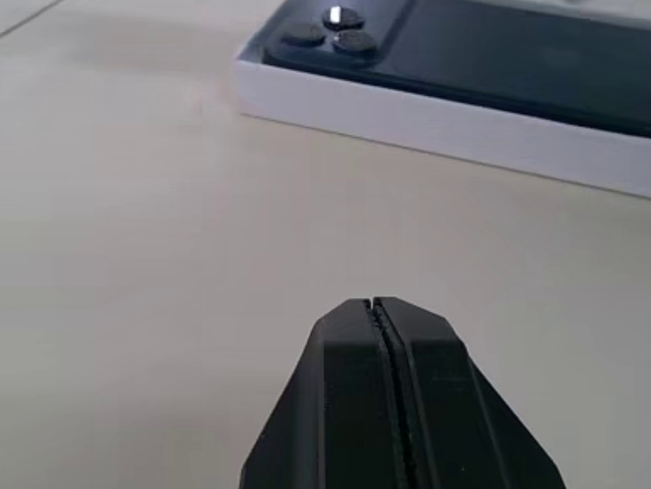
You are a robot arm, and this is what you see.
Tell me the distance between the camera and the point at (454, 375). Round it.
0.07 m

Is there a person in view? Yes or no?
no

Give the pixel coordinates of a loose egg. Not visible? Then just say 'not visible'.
not visible

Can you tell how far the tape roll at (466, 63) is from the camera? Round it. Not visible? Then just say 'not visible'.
not visible

How far does the camera sit from the white box at (498, 145)? Round it. Not visible? Then just say 'not visible'.
0.21 m

